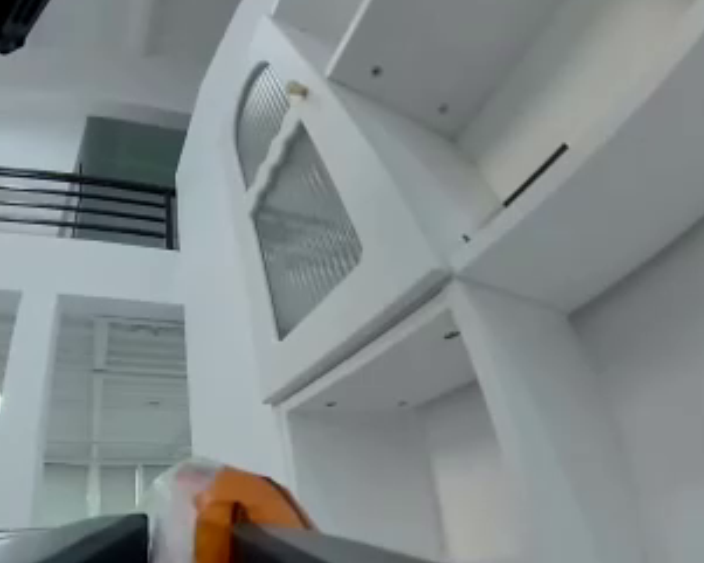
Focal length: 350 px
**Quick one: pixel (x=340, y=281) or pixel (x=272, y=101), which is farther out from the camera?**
pixel (x=272, y=101)

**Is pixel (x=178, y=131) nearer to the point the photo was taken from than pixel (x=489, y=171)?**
no

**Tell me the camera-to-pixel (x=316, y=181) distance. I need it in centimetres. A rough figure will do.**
42

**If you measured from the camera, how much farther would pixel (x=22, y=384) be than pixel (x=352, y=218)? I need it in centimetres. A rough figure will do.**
73

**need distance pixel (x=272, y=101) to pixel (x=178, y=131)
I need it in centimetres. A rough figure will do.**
331

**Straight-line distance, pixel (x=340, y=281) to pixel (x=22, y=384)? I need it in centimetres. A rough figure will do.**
168

